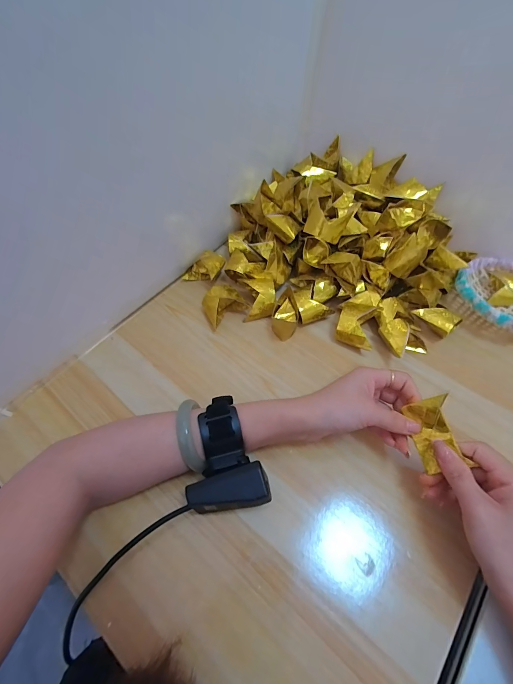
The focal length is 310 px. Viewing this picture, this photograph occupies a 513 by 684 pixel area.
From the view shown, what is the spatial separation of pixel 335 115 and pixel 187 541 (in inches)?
46.68

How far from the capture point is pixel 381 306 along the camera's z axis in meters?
0.398

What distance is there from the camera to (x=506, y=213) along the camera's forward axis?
0.883 m

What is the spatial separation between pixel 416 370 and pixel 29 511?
1.277 ft

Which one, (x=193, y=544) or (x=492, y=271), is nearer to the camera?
(x=193, y=544)

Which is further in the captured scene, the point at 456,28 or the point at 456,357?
the point at 456,28

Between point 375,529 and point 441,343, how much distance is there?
23.2cm

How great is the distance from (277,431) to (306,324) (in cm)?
16.8

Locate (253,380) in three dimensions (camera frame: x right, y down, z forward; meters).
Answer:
(-0.004, 0.045, 0.375)

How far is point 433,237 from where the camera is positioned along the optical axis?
42.9 centimetres

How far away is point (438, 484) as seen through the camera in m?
0.277

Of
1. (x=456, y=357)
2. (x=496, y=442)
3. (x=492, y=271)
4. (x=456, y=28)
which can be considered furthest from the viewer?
(x=456, y=28)

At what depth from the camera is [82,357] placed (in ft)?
1.250

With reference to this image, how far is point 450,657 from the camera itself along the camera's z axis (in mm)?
241

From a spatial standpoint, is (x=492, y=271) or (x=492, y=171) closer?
(x=492, y=271)

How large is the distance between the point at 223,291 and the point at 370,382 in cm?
21.2

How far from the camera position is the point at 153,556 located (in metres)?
0.276

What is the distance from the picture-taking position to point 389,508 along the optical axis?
306 millimetres

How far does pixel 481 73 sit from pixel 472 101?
0.194 feet

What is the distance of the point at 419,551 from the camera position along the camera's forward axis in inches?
11.11

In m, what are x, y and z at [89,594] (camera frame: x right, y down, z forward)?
(-0.136, 0.205, 0.256)

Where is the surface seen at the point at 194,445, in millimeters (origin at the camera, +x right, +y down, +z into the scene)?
(-54, 90, 276)

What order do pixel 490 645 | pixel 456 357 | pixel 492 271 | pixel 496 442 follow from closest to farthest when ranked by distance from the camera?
pixel 490 645 < pixel 496 442 < pixel 456 357 < pixel 492 271
